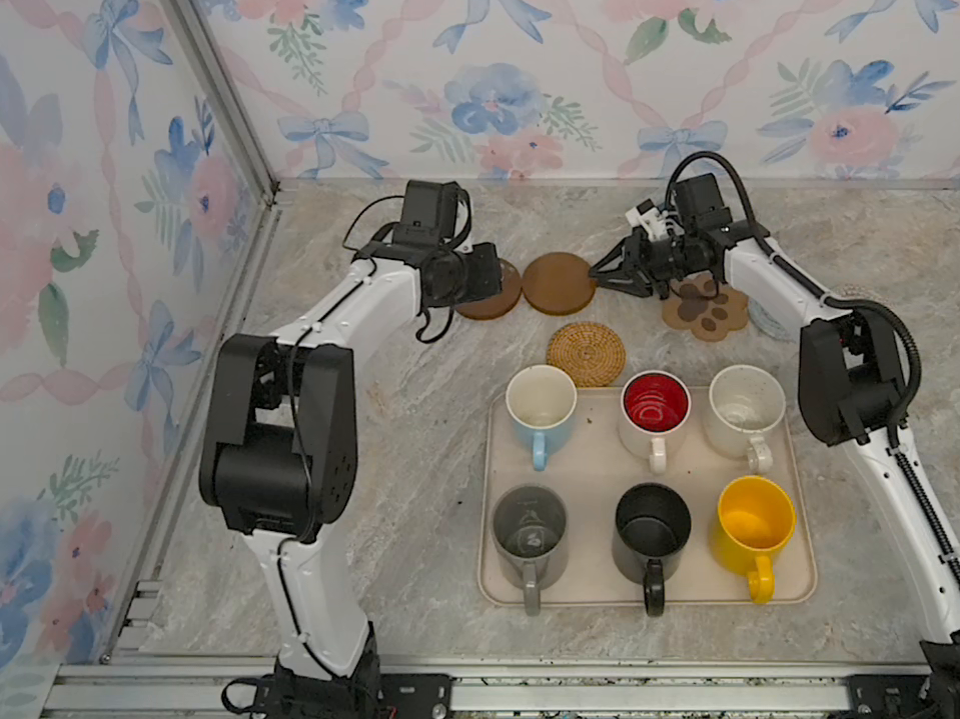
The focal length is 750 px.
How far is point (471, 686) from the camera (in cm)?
78.5
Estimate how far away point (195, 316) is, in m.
1.078
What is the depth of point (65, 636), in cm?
79.5
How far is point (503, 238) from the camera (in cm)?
115.7
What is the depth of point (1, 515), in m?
0.691
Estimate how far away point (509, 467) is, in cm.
91.9
